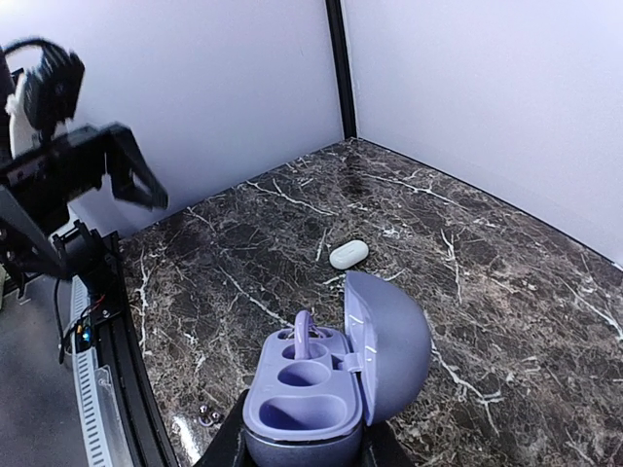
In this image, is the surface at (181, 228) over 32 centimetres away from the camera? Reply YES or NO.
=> YES
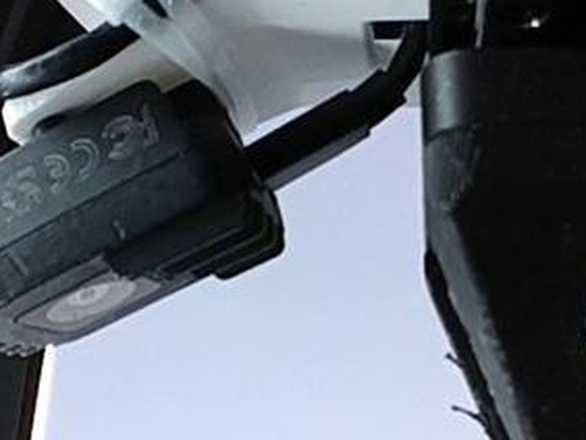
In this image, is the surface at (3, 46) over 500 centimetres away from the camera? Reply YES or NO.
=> NO
